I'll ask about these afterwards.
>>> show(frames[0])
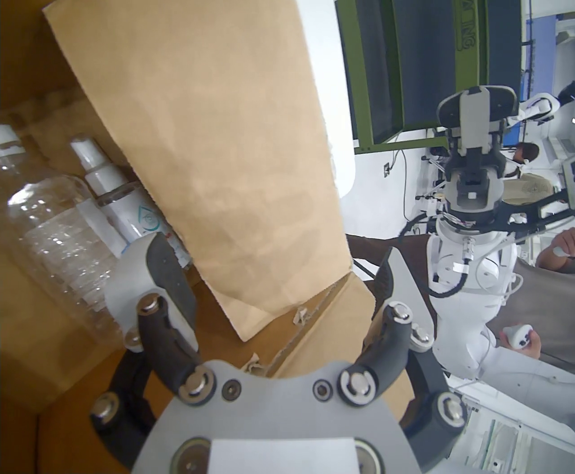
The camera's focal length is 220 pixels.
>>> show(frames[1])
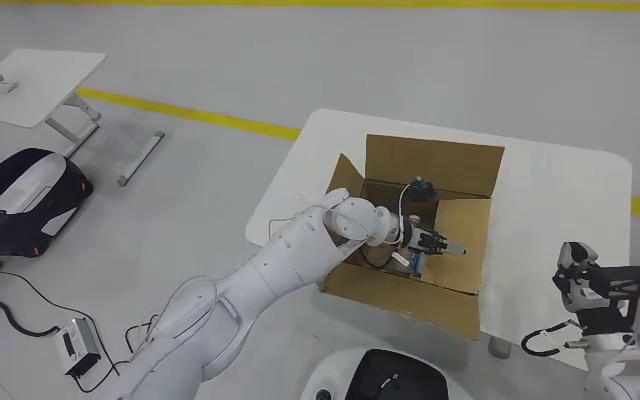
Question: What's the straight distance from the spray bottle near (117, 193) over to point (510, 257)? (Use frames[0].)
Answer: 47.5 centimeters

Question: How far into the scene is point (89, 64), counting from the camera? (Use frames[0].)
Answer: 8.8 centimeters

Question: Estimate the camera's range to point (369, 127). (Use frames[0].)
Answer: 78.6 centimeters

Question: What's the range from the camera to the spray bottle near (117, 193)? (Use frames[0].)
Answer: 17.3 centimeters

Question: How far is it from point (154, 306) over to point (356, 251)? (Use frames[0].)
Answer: 116.9 centimeters

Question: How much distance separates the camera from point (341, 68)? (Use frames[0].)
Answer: 40.2 centimeters

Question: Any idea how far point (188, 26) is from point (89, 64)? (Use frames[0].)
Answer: 4.9 centimeters

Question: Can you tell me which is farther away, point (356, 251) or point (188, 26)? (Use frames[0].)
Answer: point (356, 251)

